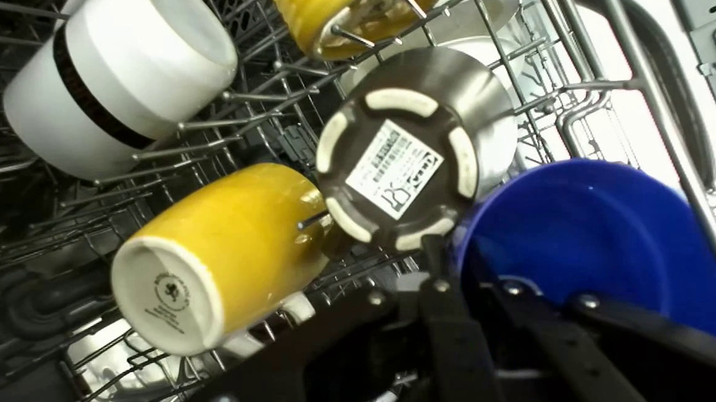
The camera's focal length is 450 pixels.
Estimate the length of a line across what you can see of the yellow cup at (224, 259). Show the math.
Real size ≈ 6.9 cm
Endpoints: (185, 198), (262, 318)
Size in the image = sqrt((262 - 185)^2 + (318 - 198)^2) = 143 px
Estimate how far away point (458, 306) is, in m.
0.114
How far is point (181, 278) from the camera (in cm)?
19.0
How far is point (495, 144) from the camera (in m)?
0.184
